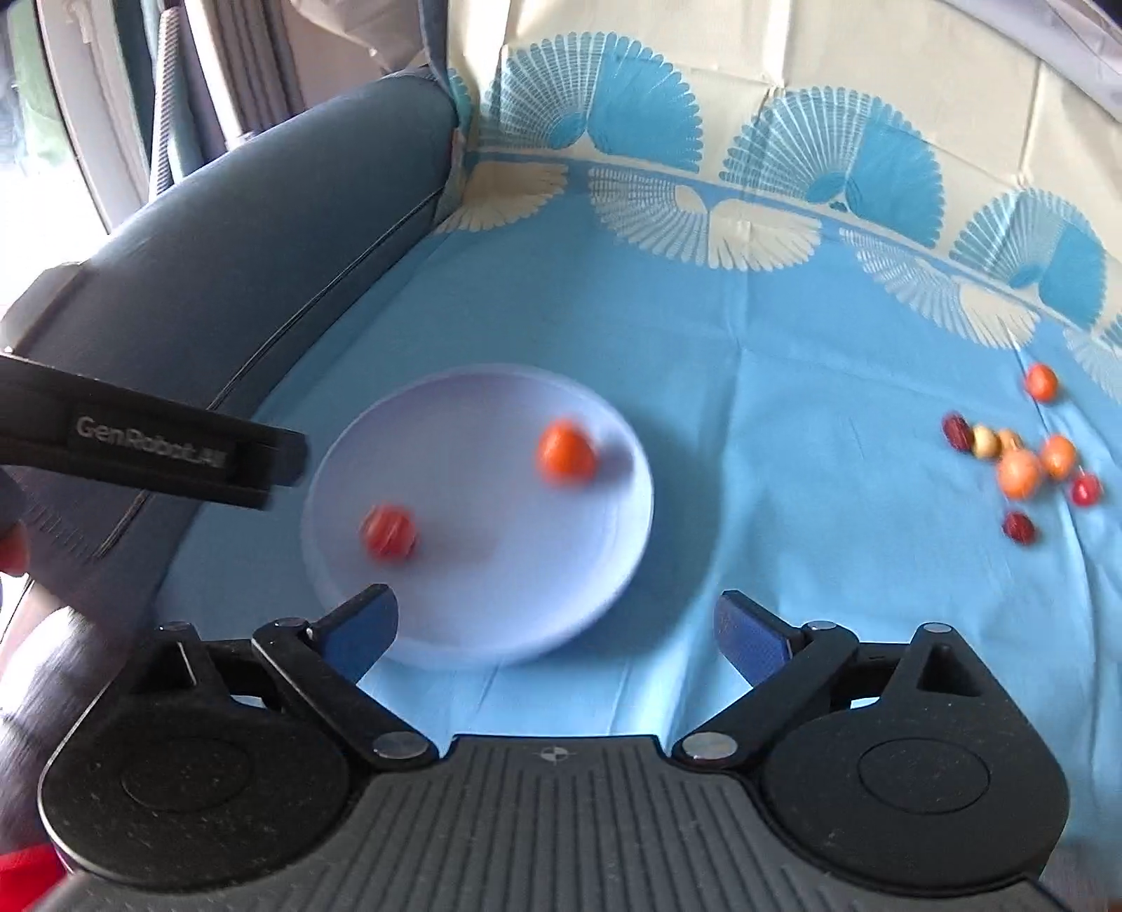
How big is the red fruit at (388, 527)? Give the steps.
Real size: about 3.2 cm
Edges: (388, 504), (388, 563)
Size in the image = 563 - 504 = 59 px
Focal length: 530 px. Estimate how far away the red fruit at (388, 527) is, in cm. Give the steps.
Distance from the camera = focal length * real size / size in the image = 530 * 3.2 / 59 = 28.7 cm
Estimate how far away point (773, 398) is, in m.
0.352
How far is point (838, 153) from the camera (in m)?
0.436
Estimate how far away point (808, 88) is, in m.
0.399
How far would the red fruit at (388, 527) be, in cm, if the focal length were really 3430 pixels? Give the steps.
Distance from the camera = focal length * real size / size in the image = 3430 * 3.2 / 59 = 186.0 cm
